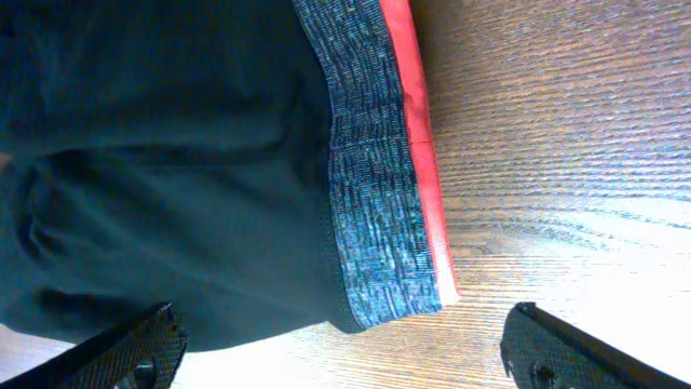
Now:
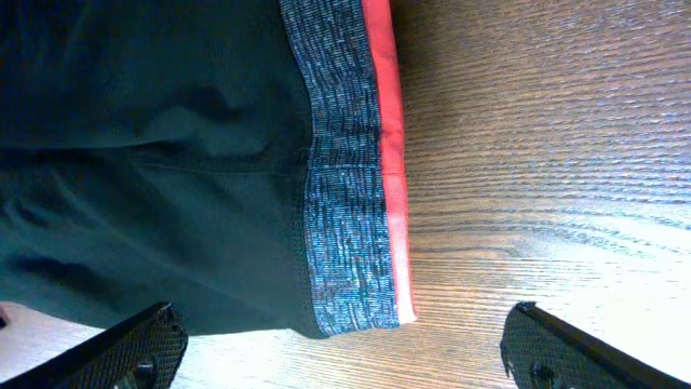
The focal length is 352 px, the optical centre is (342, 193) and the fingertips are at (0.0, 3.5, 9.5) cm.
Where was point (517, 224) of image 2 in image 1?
[487, 221]
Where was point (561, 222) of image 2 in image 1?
[529, 218]
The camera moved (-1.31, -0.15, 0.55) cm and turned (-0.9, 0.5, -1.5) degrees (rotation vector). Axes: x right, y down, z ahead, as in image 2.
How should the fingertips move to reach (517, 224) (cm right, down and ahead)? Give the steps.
Match in image 1: (487, 221)
Lens distortion: small
Without the rotation = (487, 221) rotated by (0.9, -0.5, 1.5) degrees = (483, 219)
Disparity in x = 483 − 517 = -34 px
Pixels from centre = 483 − 342 = 141 px
Depth = (focal length × move right − pixels from centre × move ahead) ÷ disparity = (352 × (-1.31) − 141 × 0.55) ÷ (-34) = (-461.12 − 77.55) ÷ (-34) = -538.67 ÷ (-34) = 15.8 cm
Right of the camera = (x − centre x) × depth ÷ focal length = (517 − 342) × 15.8 ÷ 352 = 7.9 cm
Down from the camera = (y − centre y) × depth ÷ focal length = (224 − 193) × 15.8 ÷ 352 = 1.4 cm
Offset = (right, down, depth) − fingertips = (7.9, 1.4, 15.8) − (0.0, 3.5, 9.5) = (7.9, -2.1, 6.3) cm
Between the fingers? no
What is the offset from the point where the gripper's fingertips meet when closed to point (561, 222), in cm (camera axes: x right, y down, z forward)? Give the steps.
Match in image 1: (529, 218)
Lens distortion: small
Without the rotation = (529, 218) rotated by (0.9, -0.5, 1.5) degrees = (524, 217)
Disparity in x = 524 − 561 = -37 px
Pixels from centre = 524 − 342 = 182 px
Depth = (focal length × move right − pixels from centre × move ahead) ÷ disparity = (352 × (-1.31) − 182 × 0.55) ÷ (-37) = (-461.12 − 100.1) ÷ (-37) = -561.22 ÷ (-37) = 15.2 cm
Right of the camera ≈ 9.6 cm
Down from the camera ≈ 1.3 cm
Offset = (right, down, depth) − fingertips = (9.6, 1.3, 15.2) − (0.0, 3.5, 9.5) = (9.6, -2.2, 5.7) cm
Between the fingers? no
